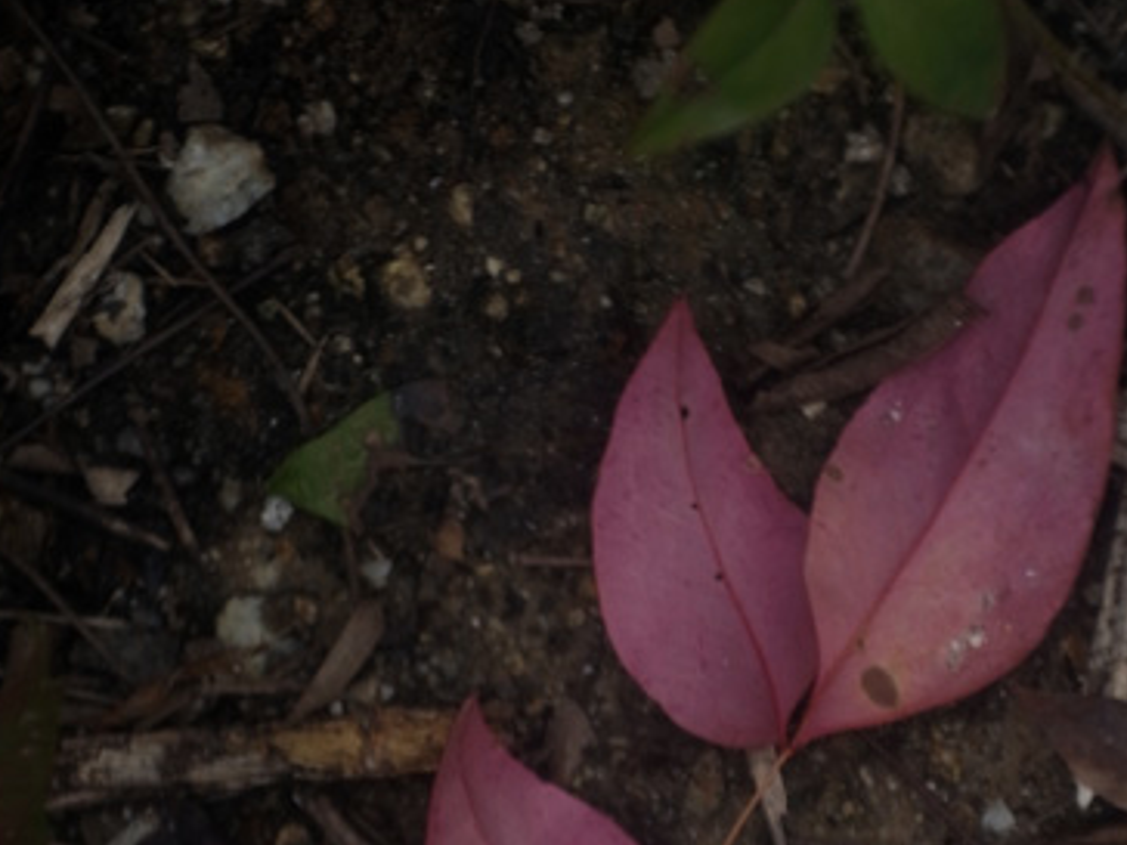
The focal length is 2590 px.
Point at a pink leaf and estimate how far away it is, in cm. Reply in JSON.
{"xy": [970, 481], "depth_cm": 22.3}
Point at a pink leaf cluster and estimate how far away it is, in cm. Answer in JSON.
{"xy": [791, 676], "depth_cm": 22.7}
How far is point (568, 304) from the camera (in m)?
0.233
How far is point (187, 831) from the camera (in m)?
0.230
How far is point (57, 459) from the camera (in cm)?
23.3
